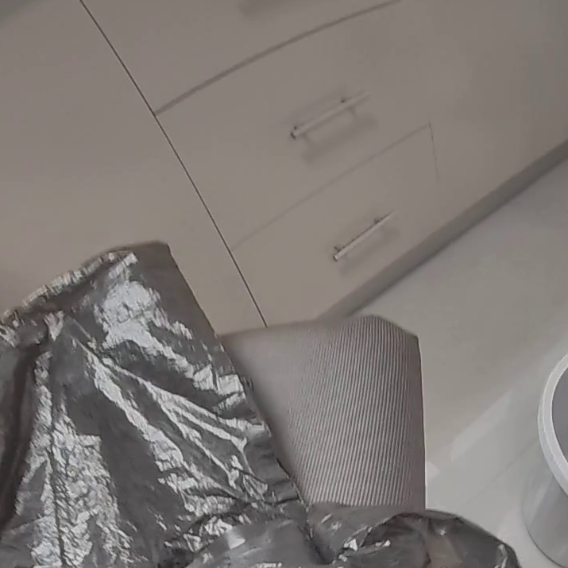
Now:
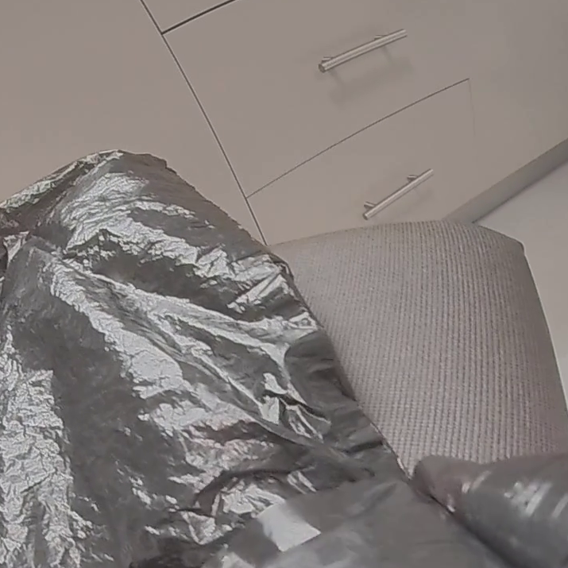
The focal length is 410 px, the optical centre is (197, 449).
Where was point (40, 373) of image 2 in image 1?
[90, 439]
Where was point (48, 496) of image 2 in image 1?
[103, 522]
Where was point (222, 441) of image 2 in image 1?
[204, 497]
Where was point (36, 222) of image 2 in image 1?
[71, 306]
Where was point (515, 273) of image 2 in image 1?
[407, 363]
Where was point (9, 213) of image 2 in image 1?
[48, 297]
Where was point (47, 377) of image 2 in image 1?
[96, 442]
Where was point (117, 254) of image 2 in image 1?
[140, 360]
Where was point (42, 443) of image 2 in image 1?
[96, 487]
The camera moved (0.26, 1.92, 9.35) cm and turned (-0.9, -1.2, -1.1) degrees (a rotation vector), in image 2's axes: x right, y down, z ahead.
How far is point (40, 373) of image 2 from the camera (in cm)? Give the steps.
Match in image 1: (90, 439)
Lens distortion: too large to triangulate
Depth by eye ≈ 17.2 cm
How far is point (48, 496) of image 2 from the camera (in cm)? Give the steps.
Match in image 1: (103, 522)
Lens distortion: too large to triangulate
Depth by eye ≈ 14.9 cm
